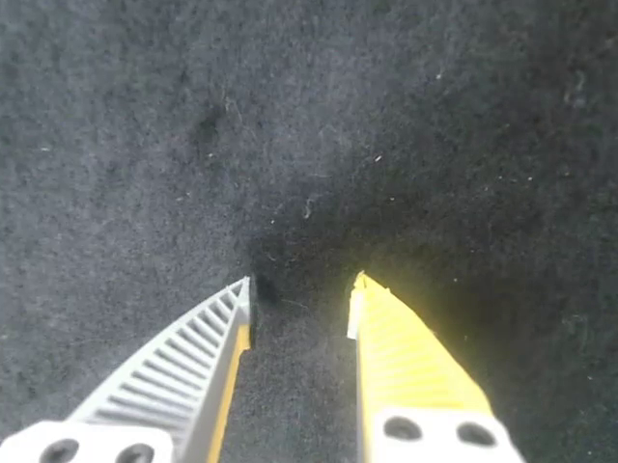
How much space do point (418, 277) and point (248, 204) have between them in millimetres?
51

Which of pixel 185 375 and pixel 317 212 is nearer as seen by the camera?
pixel 185 375

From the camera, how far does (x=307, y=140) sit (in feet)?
0.364

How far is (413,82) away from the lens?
0.348 ft

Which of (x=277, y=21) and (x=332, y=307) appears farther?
(x=332, y=307)

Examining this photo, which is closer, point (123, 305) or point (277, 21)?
point (277, 21)

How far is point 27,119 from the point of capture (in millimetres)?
110

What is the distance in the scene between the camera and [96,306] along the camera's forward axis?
0.126 metres

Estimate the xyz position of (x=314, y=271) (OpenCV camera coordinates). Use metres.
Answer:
(0.005, 0.013, 0.122)

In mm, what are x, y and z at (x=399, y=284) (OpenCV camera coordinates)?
(28, 16, 123)

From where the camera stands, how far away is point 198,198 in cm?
11.6

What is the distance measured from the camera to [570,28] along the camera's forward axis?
0.336ft

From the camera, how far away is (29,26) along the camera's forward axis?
0.103m

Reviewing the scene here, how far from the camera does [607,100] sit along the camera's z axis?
10.8 centimetres

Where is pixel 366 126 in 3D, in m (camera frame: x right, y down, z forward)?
(0.017, -0.025, 0.110)

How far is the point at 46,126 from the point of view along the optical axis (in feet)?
0.362

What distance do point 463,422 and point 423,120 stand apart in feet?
0.228

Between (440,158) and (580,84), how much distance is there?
37 millimetres

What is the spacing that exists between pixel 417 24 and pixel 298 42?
0.028 meters

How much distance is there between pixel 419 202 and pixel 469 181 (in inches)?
0.53
